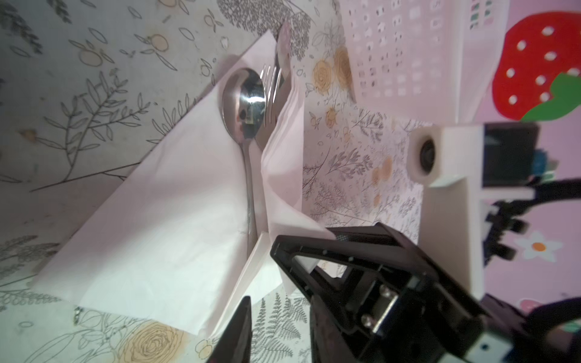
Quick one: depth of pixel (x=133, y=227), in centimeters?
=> 11.6 cm
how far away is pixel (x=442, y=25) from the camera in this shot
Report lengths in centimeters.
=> 13.9 cm
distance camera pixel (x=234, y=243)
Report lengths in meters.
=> 0.162 m
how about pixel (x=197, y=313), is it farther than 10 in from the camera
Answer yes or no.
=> No
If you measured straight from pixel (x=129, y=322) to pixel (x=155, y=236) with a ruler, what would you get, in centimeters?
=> 5.0 cm
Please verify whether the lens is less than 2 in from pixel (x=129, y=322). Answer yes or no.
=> No
